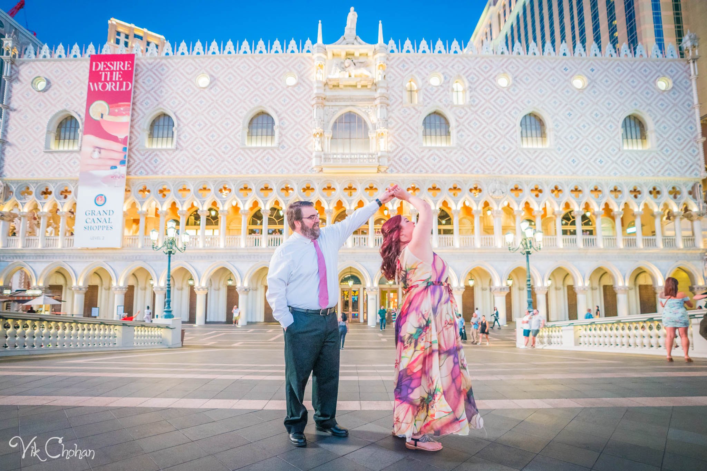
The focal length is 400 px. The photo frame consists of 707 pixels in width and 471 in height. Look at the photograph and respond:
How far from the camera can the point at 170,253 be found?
13.8 m

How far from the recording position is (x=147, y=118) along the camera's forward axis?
2369cm

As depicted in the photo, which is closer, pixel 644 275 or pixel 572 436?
pixel 572 436

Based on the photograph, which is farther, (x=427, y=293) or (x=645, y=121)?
(x=645, y=121)

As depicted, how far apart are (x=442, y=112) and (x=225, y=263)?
1533 centimetres

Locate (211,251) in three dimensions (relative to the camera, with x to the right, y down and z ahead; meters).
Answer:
(-8.06, 0.93, 22.70)

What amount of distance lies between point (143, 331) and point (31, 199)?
688 inches

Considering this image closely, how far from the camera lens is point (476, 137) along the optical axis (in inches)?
918

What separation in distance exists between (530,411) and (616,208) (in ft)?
78.2

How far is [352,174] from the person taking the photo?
2294cm

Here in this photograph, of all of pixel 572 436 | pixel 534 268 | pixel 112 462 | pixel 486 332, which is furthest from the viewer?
pixel 534 268

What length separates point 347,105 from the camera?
23.5 m

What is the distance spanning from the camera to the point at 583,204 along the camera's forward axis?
23.1 meters

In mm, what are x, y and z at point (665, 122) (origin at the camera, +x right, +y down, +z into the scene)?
(18534, -6731, 23766)

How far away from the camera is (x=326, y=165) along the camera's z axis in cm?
2212

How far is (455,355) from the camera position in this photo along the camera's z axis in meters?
2.97

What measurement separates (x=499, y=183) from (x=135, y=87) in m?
22.3

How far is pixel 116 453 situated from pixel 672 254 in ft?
91.8

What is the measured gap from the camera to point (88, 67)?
24156 millimetres

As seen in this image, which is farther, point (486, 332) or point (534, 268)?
point (534, 268)

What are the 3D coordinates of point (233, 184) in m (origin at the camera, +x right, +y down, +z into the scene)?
(-6.94, -2.93, 23.22)

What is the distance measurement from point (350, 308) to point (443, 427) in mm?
23086

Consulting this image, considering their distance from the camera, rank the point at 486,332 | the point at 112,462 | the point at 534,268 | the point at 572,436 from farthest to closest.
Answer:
the point at 534,268 → the point at 486,332 → the point at 572,436 → the point at 112,462
